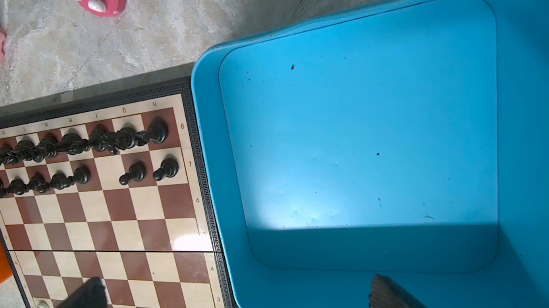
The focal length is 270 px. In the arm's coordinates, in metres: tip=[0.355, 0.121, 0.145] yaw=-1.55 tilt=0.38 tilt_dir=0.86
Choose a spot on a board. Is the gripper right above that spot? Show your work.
Board: pixel (135, 234)
Going straight down, the gripper lands at: (281, 168)
Error right in the image ≈ -0.139 m
Error up in the image ≈ -0.072 m
Image right, in the arm's axes = (cos(yaw), sin(yaw)) = (cos(-1.55), sin(-1.55)) = (0.021, -1.000)
Image up, in the arm's axes = (-sin(yaw), cos(yaw)) = (1.000, 0.021)
Move = error right × image right + error up × image up = -0.139 × (0.021, -1.000) + (-0.072) × (1.000, 0.021) = (-0.075, 0.137) m
Target = tip + move = (0.355, 0.121) + (-0.075, 0.137) = (0.280, 0.258) m
Distance to move = √((-0.075)² + 0.137²) = 0.156 m
Lined up (within 0.02 m)? 0.156 ≥ 0.02, so no
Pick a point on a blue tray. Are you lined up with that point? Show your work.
Blue tray: pixel (386, 120)
Going straight down, the gripper lands at: (281, 168)
Error right in the image ≈ 0.073 m
Error up in the image ≈ 0.040 m
Image right, in the arm's axes = (cos(yaw), sin(yaw)) = (cos(-1.55), sin(-1.55)) = (0.021, -1.000)
Image up, in the arm's axes = (-sin(yaw), cos(yaw)) = (1.000, 0.021)
Move = error right × image right + error up × image up = 0.073 × (0.021, -1.000) + 0.040 × (1.000, 0.021) = (0.042, -0.072) m
Target = tip + move = (0.355, 0.121) + (0.042, -0.072) = (0.397, 0.049) m
Distance to move = √(0.042² + (-0.072)²) = 0.083 m
Lined up (within 0.02 m)? 0.083 ≥ 0.02, so no
